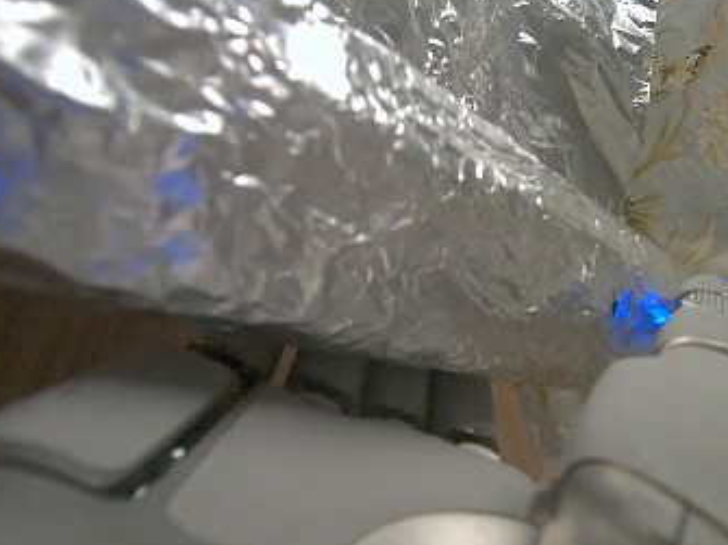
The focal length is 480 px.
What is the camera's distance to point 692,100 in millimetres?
504

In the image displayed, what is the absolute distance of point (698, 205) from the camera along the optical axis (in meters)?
0.458

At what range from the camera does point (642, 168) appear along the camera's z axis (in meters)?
0.521

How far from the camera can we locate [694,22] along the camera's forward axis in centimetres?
53.9

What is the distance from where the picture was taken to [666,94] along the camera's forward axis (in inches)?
20.91

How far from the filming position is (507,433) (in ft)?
1.566

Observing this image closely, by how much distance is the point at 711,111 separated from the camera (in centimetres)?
48.3

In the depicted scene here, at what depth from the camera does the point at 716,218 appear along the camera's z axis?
441 millimetres
